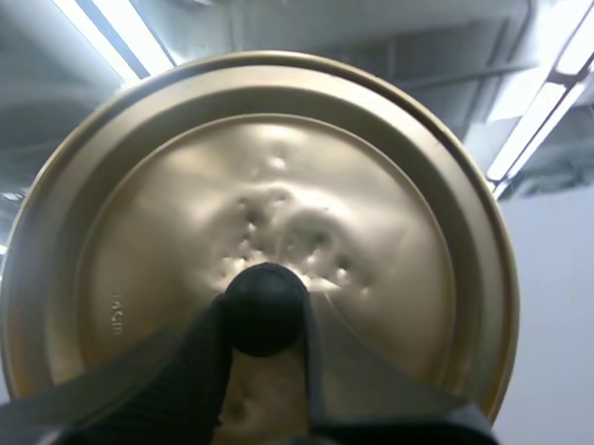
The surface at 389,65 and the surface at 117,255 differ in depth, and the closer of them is the surface at 117,255.
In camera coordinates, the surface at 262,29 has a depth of 1557 millimeters.
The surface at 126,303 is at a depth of 144 millimeters.
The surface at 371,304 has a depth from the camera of 141 millimeters.
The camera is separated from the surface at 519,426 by 300 millimeters.
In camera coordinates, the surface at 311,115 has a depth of 144 millimeters.
